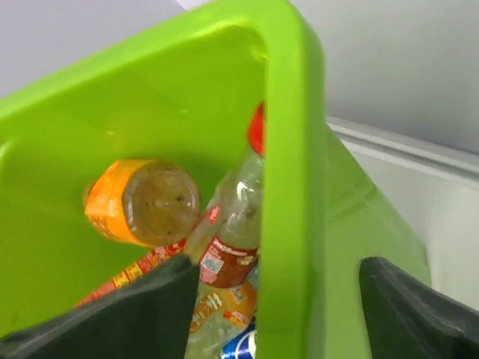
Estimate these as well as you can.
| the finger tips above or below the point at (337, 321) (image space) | above |
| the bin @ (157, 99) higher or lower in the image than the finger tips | higher |
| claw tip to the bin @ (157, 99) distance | 0.150 m |
